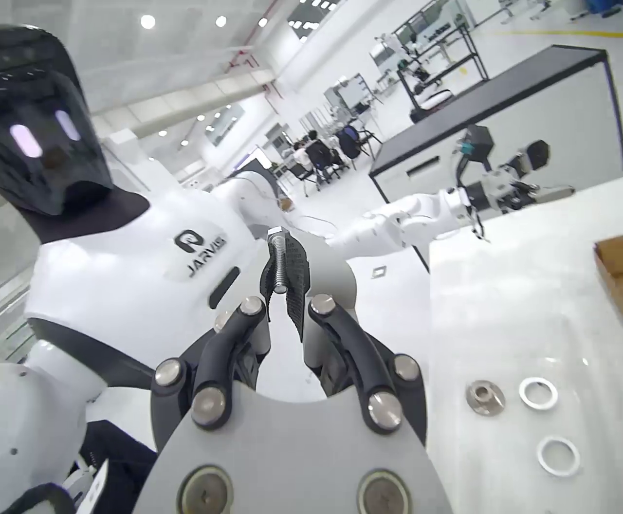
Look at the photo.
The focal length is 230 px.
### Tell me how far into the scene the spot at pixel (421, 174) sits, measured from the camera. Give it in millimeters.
Maybe 775 millimeters.

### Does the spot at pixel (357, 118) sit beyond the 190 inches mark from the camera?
no

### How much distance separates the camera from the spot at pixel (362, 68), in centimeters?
It's 414.1 centimeters away.

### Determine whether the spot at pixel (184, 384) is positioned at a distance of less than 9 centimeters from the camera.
yes

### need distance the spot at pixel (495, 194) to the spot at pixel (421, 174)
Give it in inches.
About 17.5 inches apart.

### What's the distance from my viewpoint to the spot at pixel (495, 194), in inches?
Roughly 14.7 inches from the viewpoint.

